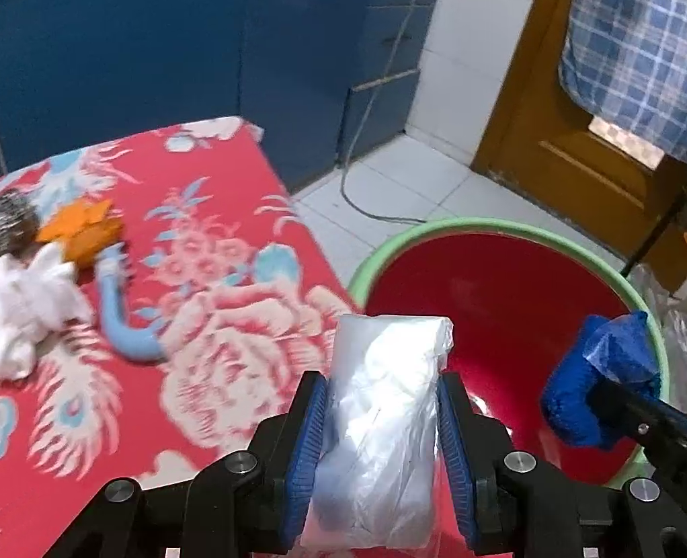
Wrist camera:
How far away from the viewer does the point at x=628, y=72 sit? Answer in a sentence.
The range from the camera to the point at x=628, y=72 is 0.852 metres.

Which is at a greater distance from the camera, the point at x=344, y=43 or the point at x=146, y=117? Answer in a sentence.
Checking the point at x=344, y=43 against the point at x=146, y=117, the farther from the camera turns out to be the point at x=344, y=43.

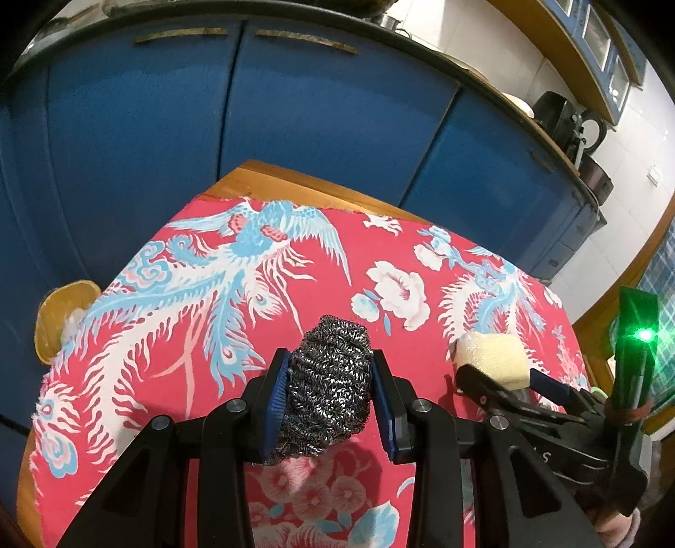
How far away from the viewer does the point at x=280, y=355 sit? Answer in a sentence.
The range from the camera to the point at x=280, y=355 is 0.107 metres.

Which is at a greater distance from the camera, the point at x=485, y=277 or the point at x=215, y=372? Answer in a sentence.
Checking the point at x=485, y=277 against the point at x=215, y=372, the farther from the camera turns out to be the point at x=485, y=277.

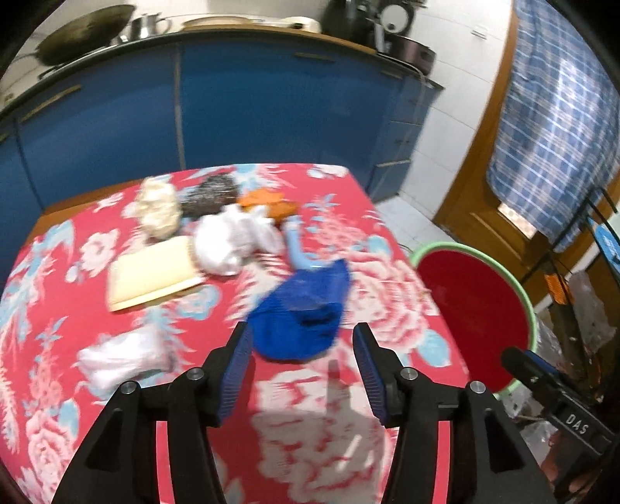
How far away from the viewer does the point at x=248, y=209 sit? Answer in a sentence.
The range from the camera to the point at x=248, y=209 is 0.242 metres.

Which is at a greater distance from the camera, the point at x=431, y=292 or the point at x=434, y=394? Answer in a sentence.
Checking the point at x=431, y=292 against the point at x=434, y=394, the farther from the camera turns out to be the point at x=431, y=292.

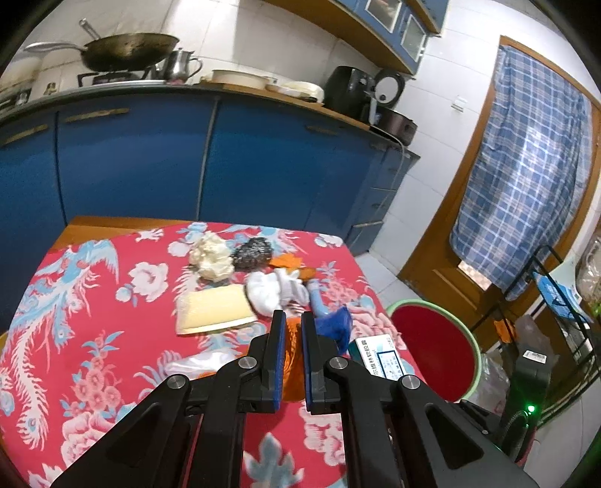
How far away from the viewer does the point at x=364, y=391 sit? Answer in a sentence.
The range from the camera to the point at x=364, y=391 is 0.061 metres.

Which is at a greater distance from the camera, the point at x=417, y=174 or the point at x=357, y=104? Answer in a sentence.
Checking the point at x=417, y=174 against the point at x=357, y=104, the farther from the camera turns out to be the point at x=417, y=174.

